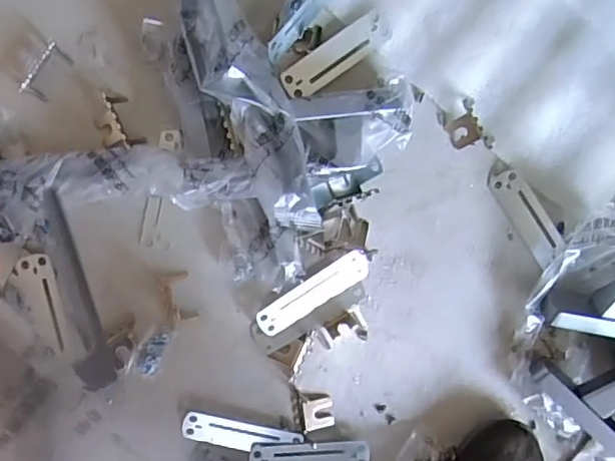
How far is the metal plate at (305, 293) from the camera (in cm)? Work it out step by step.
Edges: (258, 328), (368, 258)
Actual size ≈ 10.5 cm
Apparent size = √((368 − 258)² + (328 − 258)²) = 130 px
Focal length ≈ 560 px
Depth = focal length × actual size ÷ apparent size = 560 × 10.5 ÷ 130 = 45.2 cm
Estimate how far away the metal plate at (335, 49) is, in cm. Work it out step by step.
Edges: (286, 92), (385, 21)
Actual size ≈ 9.7 cm
Apparent size = √((385 − 286)² + (92 − 21)²) = 122 px
Depth = focal length × actual size ÷ apparent size = 560 × 9.7 ÷ 122 = 44.5 cm
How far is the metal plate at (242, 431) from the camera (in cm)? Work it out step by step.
Edges: (183, 417), (302, 442)
Actual size ≈ 9.8 cm
Apparent size = √((302 − 183)² + (442 − 417)²) = 122 px
Depth = focal length × actual size ÷ apparent size = 560 × 9.8 ÷ 122 = 45.0 cm
